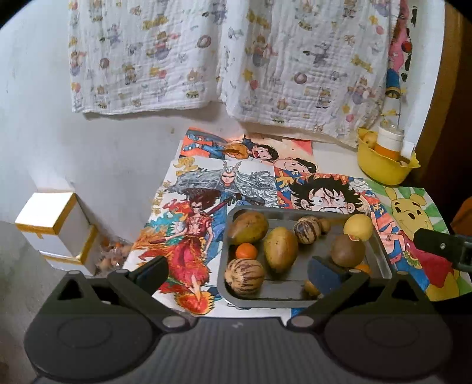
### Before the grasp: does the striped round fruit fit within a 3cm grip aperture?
No.

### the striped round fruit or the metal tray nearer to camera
striped round fruit

